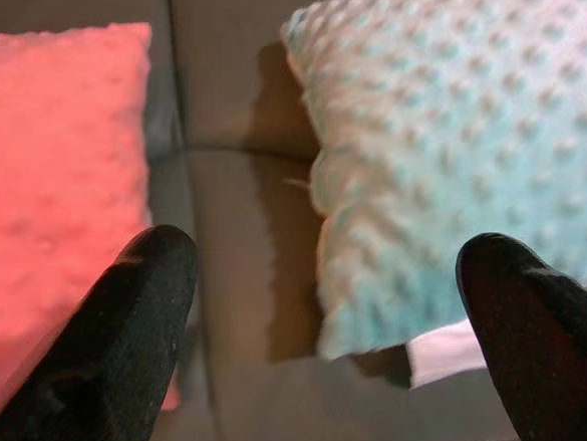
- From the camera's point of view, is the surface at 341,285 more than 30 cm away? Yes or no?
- No
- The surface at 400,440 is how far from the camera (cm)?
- 27.3 cm
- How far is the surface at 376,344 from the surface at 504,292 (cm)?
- 14.1 cm
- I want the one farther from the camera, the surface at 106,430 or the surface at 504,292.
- The surface at 504,292
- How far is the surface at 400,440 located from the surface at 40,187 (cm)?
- 27.1 cm
